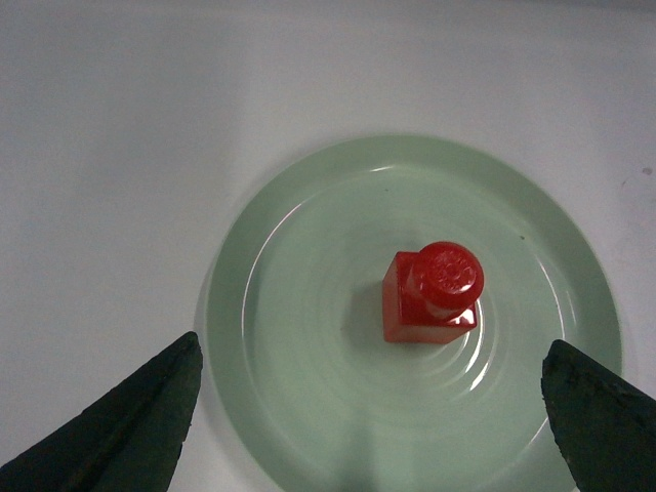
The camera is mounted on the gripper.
How far away from the fingertips is the green plate? Answer: 0.090 m
Give me the range from the camera to the red block. Answer: 0.146 m
Operator check: the red block left or right of TCP? Answer: right
